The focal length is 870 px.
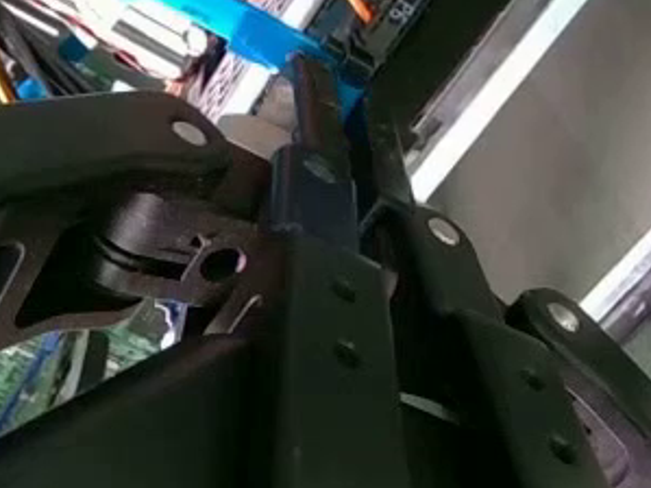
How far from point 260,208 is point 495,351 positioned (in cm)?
3.9

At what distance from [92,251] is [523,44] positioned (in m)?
0.090

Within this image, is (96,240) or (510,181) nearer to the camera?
(96,240)

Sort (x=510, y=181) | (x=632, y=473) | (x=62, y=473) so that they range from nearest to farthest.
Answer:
(x=62, y=473)
(x=632, y=473)
(x=510, y=181)

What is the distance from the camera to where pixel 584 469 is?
3.57 inches

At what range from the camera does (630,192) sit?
0.213 metres

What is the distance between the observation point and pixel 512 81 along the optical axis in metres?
0.162

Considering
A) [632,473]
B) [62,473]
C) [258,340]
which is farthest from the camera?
[632,473]

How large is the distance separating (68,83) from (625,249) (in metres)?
0.160

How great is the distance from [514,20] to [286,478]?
112mm

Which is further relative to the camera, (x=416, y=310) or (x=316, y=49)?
(x=316, y=49)

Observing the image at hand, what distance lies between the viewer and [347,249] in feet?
0.349

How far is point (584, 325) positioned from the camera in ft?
0.417

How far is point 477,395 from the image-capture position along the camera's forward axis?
0.097 meters

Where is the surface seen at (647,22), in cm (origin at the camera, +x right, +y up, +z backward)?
(8.7, 6.0, -23.5)

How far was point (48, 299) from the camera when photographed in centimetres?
11.0

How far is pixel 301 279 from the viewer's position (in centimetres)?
9.5

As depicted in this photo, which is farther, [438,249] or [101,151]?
[438,249]

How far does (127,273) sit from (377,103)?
63mm

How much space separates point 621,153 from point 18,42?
0.550ft

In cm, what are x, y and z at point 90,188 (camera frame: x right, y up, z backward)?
(-2.7, 0.6, -9.9)

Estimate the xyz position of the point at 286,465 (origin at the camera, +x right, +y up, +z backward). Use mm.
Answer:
(-3, -18, -72)

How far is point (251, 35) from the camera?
0.162m
